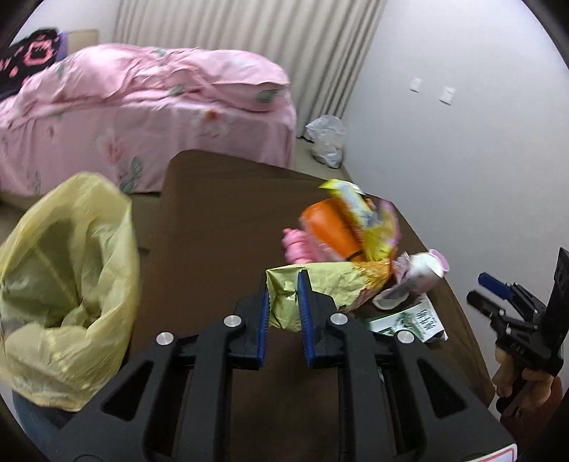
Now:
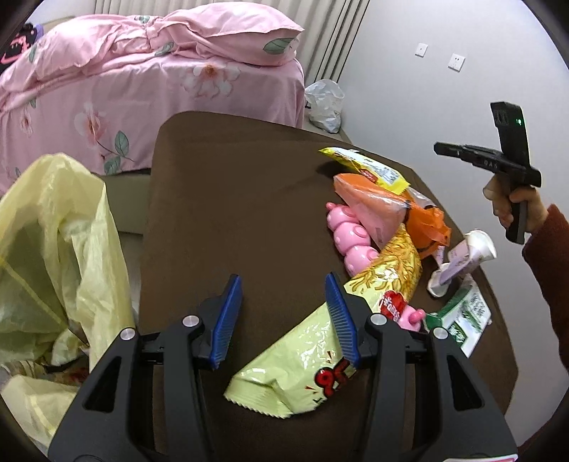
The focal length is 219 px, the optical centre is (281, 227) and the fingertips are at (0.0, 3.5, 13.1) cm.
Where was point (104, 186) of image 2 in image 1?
[130, 201]
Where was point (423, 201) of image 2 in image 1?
[375, 224]
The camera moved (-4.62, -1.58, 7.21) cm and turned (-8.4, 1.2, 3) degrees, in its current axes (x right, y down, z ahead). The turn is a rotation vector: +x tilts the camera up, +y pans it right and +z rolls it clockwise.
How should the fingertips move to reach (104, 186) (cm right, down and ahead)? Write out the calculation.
In image 1: (130, 201)
Lens distortion: too large to triangulate
Depth ≈ 12.1 cm
Right of the camera ≈ -13.3 cm
Down from the camera ≈ -3.1 cm
Offset = (right, down, depth) − fingertips = (-13.3, -3.1, 12.1) − (0.0, 3.5, 13.1) = (-13.3, -6.6, -1.0) cm
Would closing now pinch that exact spot? no
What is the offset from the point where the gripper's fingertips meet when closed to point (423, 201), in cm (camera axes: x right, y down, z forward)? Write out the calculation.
In image 1: (375, 224)
Lens distortion: too large to triangulate
Depth ≈ 24.1 cm
Right of the camera ≈ 18.5 cm
Down from the camera ≈ -3.3 cm
Offset = (right, down, depth) − fingertips = (18.5, -3.3, 24.1) − (0.0, 3.5, 13.1) = (18.5, -6.8, 11.0) cm
Would closing now pinch that exact spot? no
